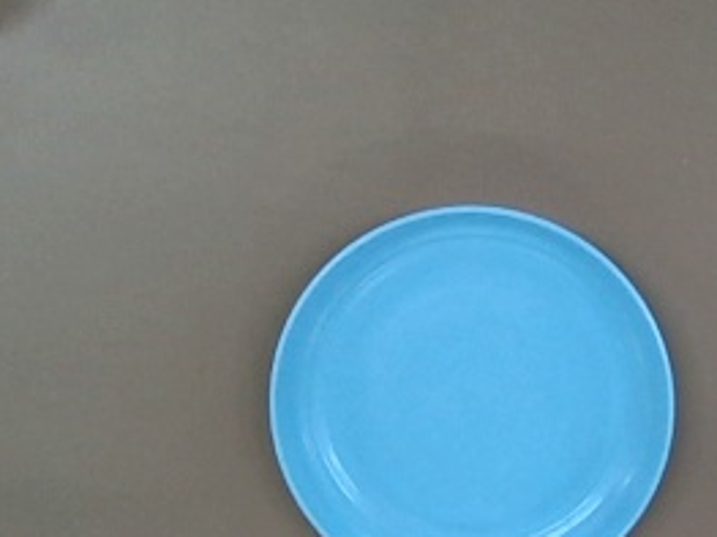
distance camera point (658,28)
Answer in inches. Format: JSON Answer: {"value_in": 20.0}
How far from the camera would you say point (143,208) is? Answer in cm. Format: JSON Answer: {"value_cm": 56.0}
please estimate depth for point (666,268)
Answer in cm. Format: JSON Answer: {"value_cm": 51.4}
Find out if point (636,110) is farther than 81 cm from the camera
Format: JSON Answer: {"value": false}
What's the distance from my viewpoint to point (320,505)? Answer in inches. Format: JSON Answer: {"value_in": 21.3}
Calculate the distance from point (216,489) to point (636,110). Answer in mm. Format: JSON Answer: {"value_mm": 289}
